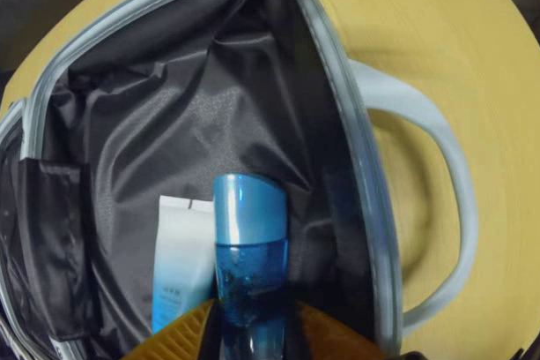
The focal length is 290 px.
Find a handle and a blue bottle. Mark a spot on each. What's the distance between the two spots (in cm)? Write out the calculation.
Handle: at (439, 207), depth: about 20.9 cm
Blue bottle: at (250, 270), depth: about 13.0 cm
Gap in the image plane: about 16.5 cm
Depth gap = 20.9 - 13.0 = 7.9 cm
Straight-line distance = sqrt(gap in the image plane^2 + depth gap^2) = sqrt(16.5^2 + 7.9^2) = 18.3 cm
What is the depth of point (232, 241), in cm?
13.1
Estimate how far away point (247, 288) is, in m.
0.13
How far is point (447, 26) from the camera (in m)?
0.21
